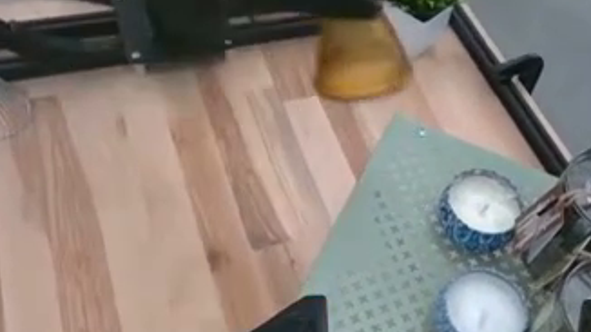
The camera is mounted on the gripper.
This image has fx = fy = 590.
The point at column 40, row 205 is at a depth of 62.6 cm.
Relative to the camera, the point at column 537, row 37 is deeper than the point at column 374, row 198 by 176.0 cm.
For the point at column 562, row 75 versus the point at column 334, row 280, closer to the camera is the point at column 334, row 280.
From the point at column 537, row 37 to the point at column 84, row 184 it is 201.4 cm.
